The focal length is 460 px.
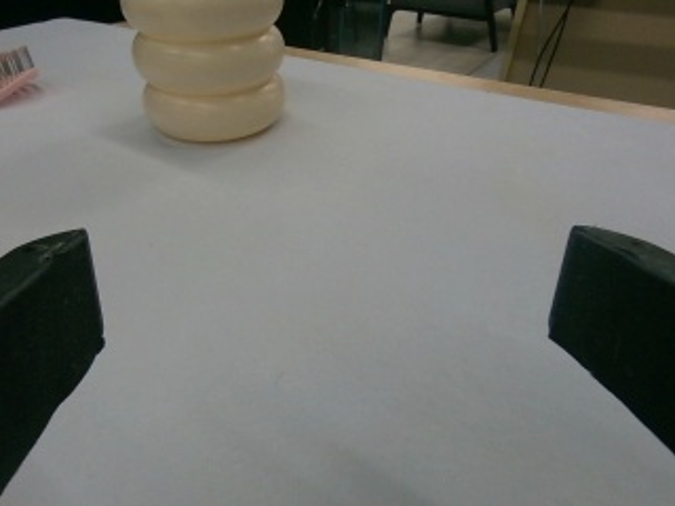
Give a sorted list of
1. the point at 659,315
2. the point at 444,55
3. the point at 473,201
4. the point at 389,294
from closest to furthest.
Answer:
the point at 659,315 < the point at 389,294 < the point at 473,201 < the point at 444,55

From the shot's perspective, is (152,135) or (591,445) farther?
(152,135)

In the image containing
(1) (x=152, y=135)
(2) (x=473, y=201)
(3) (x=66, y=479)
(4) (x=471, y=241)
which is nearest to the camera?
(3) (x=66, y=479)

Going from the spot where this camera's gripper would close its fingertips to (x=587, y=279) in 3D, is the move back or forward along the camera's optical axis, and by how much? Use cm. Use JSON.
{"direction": "back", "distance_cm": 2.7}

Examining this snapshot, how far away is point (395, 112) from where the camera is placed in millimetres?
365

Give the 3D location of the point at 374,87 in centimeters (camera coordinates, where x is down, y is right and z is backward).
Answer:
(-14.6, 3.2, -40.9)

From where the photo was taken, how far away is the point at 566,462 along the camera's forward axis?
0.468ft

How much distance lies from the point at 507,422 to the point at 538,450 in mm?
11

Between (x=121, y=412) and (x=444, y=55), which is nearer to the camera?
(x=121, y=412)

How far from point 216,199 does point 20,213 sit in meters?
0.11

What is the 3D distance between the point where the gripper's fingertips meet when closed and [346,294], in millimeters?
85

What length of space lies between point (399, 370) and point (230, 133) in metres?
0.21

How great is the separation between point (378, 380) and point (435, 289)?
5.6cm

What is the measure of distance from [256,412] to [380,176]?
17.2 cm

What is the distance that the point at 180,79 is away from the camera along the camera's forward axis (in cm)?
27.9

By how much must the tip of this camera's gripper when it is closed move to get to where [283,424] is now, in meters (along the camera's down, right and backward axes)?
(0.049, -0.015, -0.035)

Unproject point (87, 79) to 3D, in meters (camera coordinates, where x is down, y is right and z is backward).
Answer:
(-0.167, -0.239, -0.415)

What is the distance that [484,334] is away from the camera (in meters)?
0.18

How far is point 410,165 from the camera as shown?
294 millimetres

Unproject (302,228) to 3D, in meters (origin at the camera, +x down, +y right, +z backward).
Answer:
(-0.012, -0.018, -0.235)

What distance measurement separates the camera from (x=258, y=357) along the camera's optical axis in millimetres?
169

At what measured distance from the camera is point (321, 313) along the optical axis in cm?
18.8

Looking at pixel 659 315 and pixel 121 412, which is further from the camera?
pixel 121 412

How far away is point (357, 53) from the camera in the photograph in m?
1.95

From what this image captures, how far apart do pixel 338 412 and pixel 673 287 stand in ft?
0.35

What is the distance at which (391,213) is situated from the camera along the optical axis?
24.8 cm

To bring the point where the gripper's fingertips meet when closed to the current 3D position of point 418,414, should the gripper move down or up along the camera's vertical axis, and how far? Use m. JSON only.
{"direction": "down", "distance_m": 0.046}
